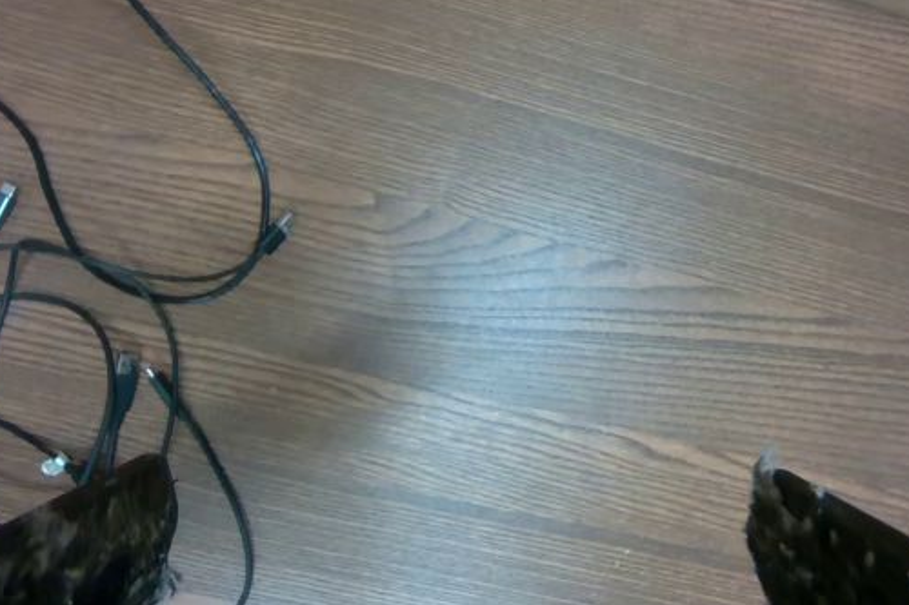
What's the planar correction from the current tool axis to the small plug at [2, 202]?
left by 11.5in, then down by 1.7in

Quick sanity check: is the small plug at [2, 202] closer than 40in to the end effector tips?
yes

